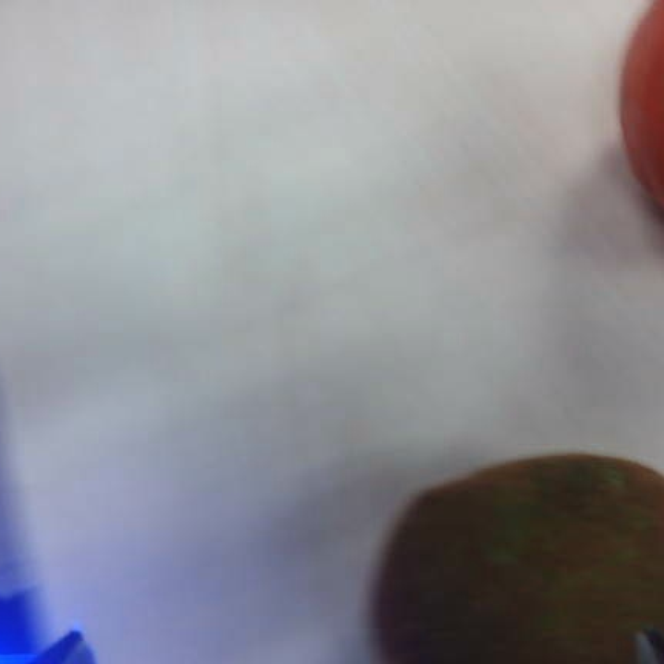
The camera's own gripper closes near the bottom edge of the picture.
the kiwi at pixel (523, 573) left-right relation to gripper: right
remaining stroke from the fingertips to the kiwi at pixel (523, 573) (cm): 2.6
